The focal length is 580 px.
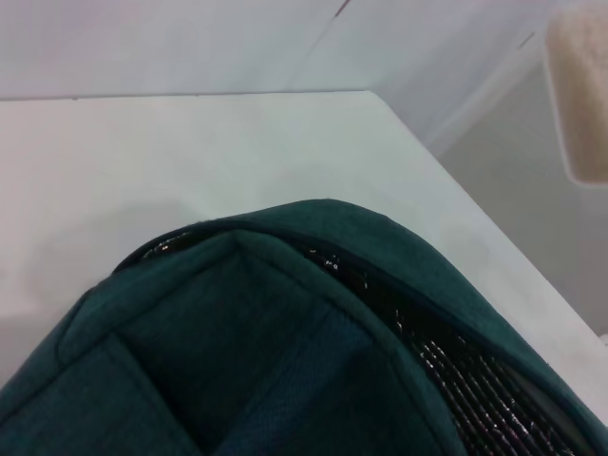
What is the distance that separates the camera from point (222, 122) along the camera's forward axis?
1.789 feet

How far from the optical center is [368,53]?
0.707 metres

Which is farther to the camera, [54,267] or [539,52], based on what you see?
[539,52]

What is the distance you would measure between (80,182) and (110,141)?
0.183 feet

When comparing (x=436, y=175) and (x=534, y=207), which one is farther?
(x=534, y=207)

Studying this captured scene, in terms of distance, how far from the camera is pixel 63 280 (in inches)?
13.27

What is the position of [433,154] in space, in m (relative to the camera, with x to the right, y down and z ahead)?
(0.355, -0.200, 1.518)

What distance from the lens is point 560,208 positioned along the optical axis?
4.835 feet

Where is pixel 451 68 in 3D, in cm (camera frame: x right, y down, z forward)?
(25.9, -27.3, 98.3)

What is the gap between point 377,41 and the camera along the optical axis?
2.278 feet

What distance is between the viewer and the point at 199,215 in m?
0.445

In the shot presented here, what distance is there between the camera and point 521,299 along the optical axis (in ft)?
2.319

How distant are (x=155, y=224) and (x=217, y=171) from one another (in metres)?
0.101

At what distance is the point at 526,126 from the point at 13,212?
4.460 feet

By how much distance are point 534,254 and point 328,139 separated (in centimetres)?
107.0

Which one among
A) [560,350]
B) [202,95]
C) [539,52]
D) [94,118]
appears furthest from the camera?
[539,52]

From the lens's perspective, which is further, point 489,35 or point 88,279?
point 489,35

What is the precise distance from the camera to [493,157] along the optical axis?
1519mm

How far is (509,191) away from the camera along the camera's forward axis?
4.996 feet

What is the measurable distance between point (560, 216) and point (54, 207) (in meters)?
1.381

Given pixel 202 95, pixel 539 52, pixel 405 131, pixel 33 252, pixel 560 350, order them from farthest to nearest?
pixel 539 52 > pixel 405 131 > pixel 560 350 > pixel 202 95 > pixel 33 252

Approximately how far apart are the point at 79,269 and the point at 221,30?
240 millimetres

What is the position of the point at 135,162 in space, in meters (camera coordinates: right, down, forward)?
(-0.122, -0.051, 0.437)
